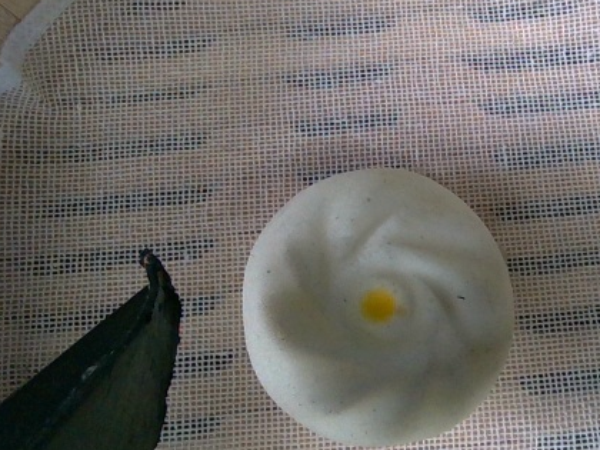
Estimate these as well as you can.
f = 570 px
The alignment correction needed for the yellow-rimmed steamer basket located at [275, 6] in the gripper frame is 3 cm left and 3 cm up.
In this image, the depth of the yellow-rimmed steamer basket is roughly 15 cm.
